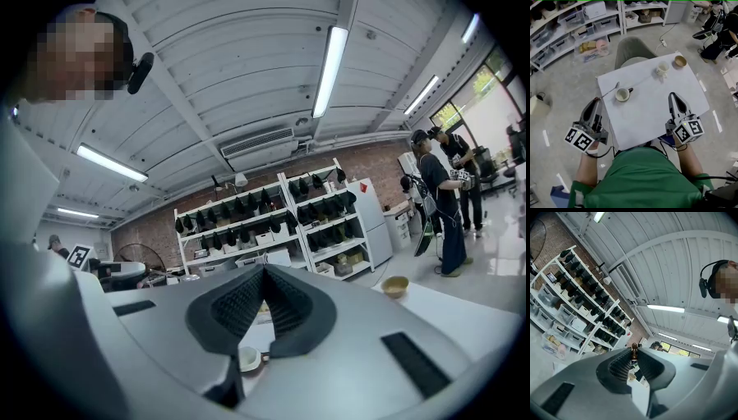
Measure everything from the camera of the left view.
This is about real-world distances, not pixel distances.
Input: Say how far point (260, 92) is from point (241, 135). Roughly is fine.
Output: Around 93 centimetres.
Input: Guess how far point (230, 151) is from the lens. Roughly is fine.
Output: I'd estimate 219 centimetres.
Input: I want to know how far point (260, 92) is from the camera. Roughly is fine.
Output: Depth: 146 centimetres.
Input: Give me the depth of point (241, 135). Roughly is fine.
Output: Maybe 225 centimetres.
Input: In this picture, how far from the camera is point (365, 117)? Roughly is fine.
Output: Around 225 centimetres.
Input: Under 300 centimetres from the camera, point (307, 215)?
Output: Yes
